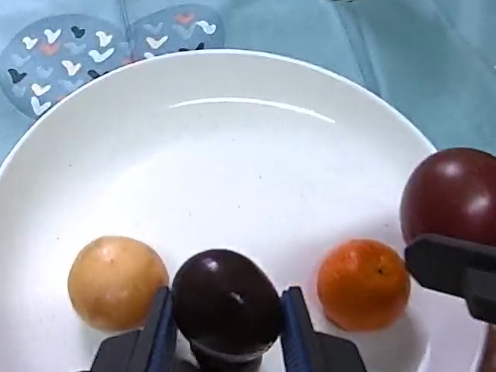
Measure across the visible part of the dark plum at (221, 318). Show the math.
Actual size ≈ 2.5 cm
Edges: (185, 338), (275, 290)
Size in pixels = √((275 − 185)² + (338 − 290)²) = 102 px
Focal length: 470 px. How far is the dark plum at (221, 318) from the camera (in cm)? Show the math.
Distance = focal length × actual size / size in pixels = 470 × 2.5 / 102 = 11.5 cm
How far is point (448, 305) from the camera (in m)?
0.214
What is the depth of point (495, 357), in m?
0.213
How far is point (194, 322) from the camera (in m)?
0.107
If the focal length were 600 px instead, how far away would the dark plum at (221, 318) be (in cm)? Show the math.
Distance = focal length × actual size / size in pixels = 600 × 2.5 / 102 = 14.7 cm
